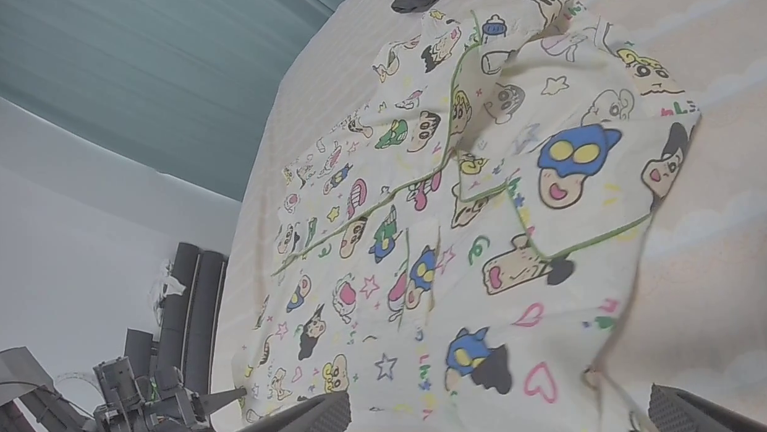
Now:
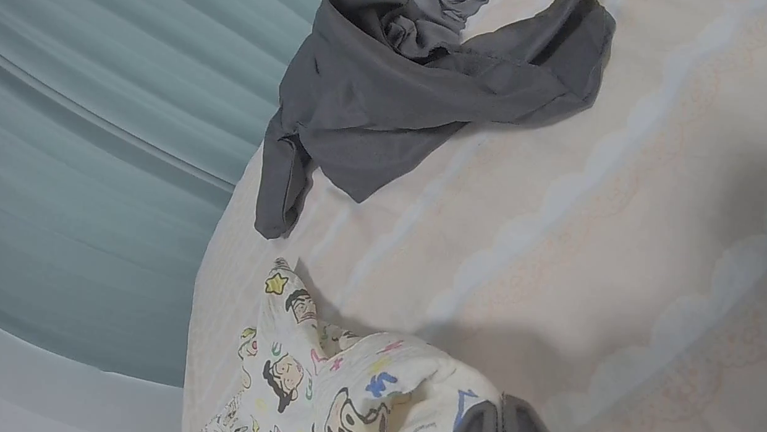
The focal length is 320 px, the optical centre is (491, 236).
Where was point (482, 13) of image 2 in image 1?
out of view
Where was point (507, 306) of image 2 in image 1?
[617, 2]
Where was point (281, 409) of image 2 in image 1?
[428, 76]
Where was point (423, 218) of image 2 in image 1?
out of view
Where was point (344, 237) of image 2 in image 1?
out of view
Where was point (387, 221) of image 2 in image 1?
out of view
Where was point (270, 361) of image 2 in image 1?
[428, 48]
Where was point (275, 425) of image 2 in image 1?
[416, 91]
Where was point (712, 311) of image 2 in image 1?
[715, 1]
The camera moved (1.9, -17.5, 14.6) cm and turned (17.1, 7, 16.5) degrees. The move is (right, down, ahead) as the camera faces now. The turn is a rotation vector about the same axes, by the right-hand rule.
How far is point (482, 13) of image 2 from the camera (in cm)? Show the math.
Same point in image 1: out of view, so can't triangulate
Estimated depth ≈ 27.9 cm
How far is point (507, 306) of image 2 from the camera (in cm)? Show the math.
Same point in image 1: (617, 2)
Lens distortion: too large to triangulate
Estimated depth ≈ 14.4 cm
